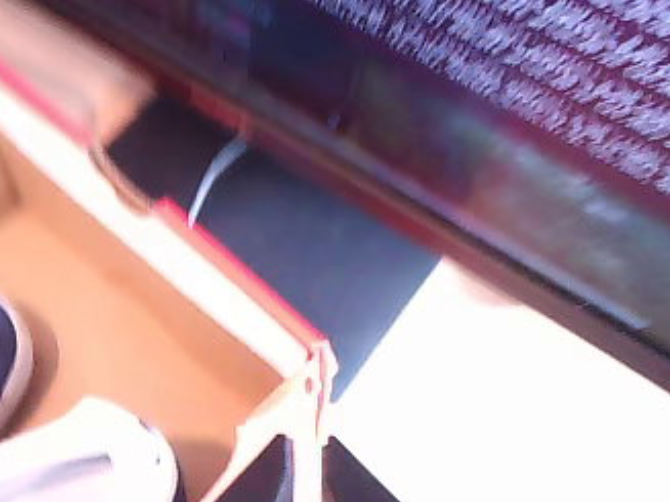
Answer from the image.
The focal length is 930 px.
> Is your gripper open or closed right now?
Partly open, nearly closed
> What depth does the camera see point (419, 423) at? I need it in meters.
about 0.436 m
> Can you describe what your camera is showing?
A blurry, tilted view shows an orange-brown box interior with a pale, red-edged wall, whitish objects at the lower left, a dark flat surface beyond the wall, and a greyish-purple textured fabric at the upper right.
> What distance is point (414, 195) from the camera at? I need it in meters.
about 0.344 m
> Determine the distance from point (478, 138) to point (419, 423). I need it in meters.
about 0.173 m
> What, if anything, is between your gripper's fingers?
A pale edge, apparently the box's corner
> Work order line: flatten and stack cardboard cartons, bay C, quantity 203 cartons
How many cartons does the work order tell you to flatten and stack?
The work order lists 203 cartons.
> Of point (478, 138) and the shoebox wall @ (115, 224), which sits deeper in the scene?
the shoebox wall @ (115, 224)
